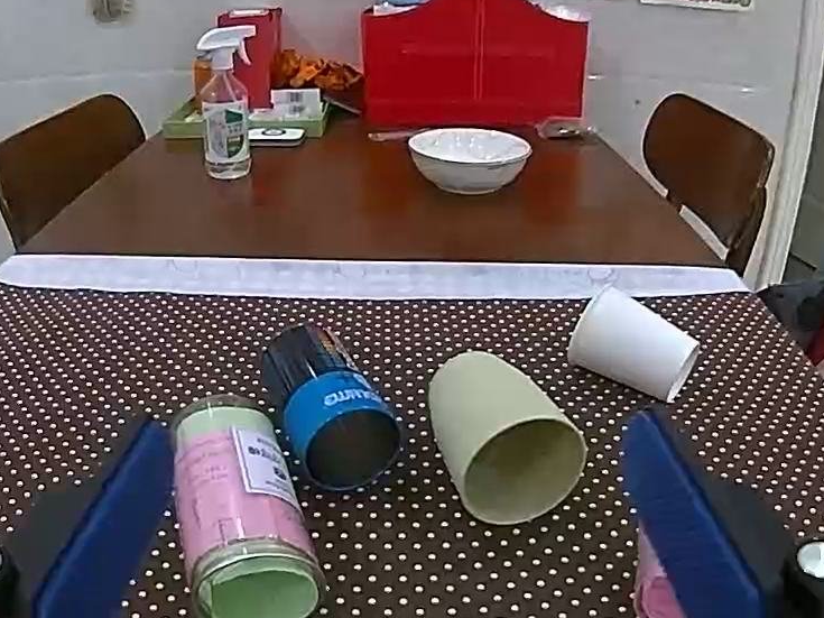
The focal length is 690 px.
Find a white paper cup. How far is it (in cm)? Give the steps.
Pixel: (622, 340)
Opposite edges: (618, 380), (650, 309)
Size in pixels = √((650 - 618)² + (380 - 309)²) = 78 px
Real size ≈ 5.9 cm
Depth = focal length · real size / size in pixels = 690 · 5.9 / 78 = 52.2 cm
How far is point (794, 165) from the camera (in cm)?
150.0
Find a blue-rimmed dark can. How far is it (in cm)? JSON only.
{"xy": [342, 431], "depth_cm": 41.3}
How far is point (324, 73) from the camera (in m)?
1.30
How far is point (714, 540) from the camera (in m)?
0.08
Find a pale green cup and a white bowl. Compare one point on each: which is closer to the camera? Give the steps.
Pale green cup: at (479, 436), depth ≈ 36.9 cm
White bowl: at (473, 163), depth ≈ 87.3 cm
Compare the depths: 36.9 < 87.3
Closer to the camera: pale green cup
